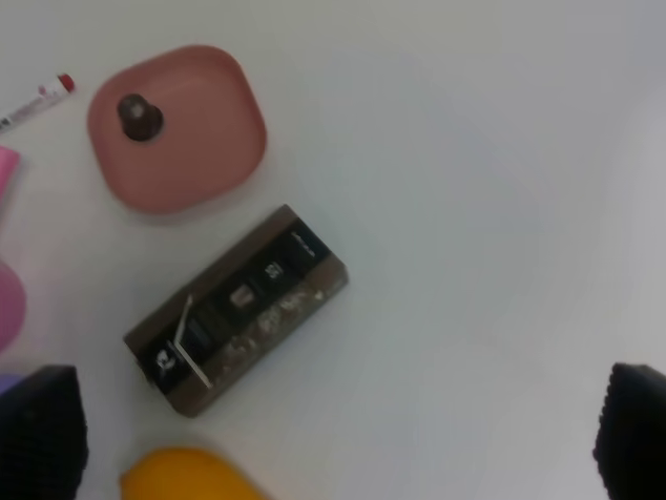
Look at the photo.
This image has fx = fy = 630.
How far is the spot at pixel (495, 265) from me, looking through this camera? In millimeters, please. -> About 456 mm.
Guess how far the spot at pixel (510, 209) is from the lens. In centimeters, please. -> 47.0 cm from the camera.
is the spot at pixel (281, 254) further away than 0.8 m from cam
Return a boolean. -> False
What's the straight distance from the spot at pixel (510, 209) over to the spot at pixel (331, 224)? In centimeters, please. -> It comes to 13.3 cm.
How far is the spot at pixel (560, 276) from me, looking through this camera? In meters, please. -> 0.449 m, roughly.
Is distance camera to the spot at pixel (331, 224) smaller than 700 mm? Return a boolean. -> True
